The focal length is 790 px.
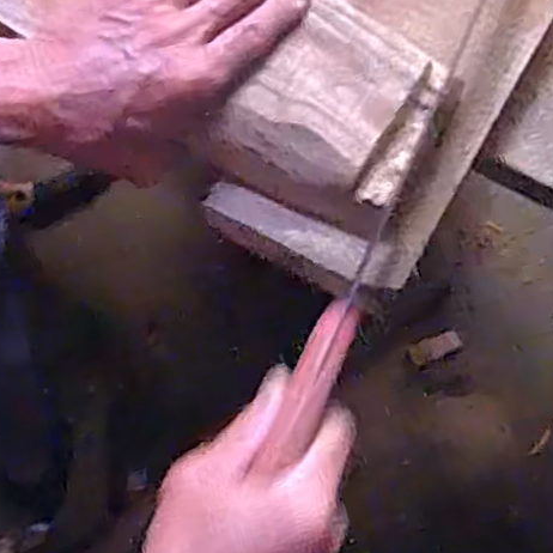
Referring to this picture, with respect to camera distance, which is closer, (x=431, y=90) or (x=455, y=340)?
(x=431, y=90)

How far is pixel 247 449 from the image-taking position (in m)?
0.369

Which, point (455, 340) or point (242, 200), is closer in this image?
point (242, 200)

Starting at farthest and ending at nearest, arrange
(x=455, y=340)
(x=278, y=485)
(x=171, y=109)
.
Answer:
(x=455, y=340), (x=171, y=109), (x=278, y=485)

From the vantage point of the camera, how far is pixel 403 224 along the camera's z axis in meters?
0.437

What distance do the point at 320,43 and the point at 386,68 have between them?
4.0 cm

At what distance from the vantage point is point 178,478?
0.374 meters

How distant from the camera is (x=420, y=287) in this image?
98.8 centimetres

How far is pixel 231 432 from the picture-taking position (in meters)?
0.377

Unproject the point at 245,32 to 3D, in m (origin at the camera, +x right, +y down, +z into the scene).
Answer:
(-0.016, -0.133, 0.424)

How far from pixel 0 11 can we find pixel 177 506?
290mm

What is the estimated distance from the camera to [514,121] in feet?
1.633

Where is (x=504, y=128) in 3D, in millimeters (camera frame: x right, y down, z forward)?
(146, -95, 496)

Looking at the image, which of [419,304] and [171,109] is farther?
[419,304]

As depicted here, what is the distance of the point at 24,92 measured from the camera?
0.393 meters

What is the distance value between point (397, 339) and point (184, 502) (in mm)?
632

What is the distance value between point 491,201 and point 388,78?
1.921 ft

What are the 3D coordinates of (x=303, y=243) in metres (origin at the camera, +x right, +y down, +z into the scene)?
(0.015, -0.019, 0.439)

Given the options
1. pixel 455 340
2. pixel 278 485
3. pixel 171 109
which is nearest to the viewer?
pixel 278 485

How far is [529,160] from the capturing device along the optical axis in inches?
19.17

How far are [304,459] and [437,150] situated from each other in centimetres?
19.2

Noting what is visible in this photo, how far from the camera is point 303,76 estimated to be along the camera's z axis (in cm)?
43.0

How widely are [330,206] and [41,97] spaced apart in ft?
0.538
